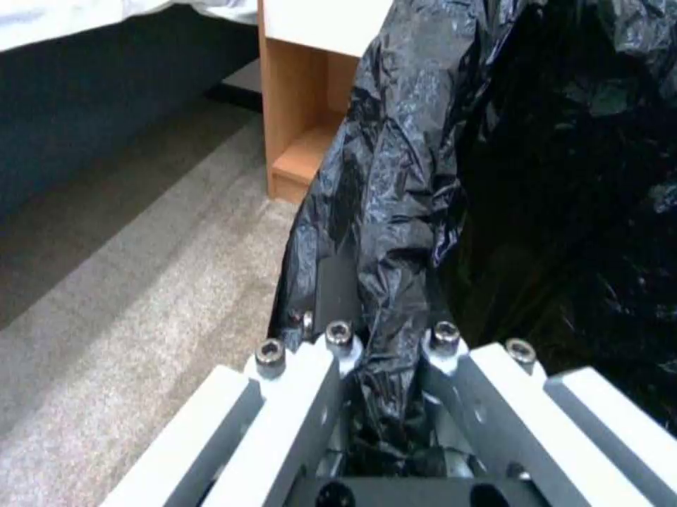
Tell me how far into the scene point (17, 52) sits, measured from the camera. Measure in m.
~0.386 m.
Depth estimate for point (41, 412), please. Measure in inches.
~18.3 in.
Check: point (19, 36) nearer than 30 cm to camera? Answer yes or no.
No.
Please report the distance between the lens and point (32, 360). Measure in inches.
~20.1 in.
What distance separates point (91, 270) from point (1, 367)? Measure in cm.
~17.2 cm.
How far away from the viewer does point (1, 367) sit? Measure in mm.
~501 mm.
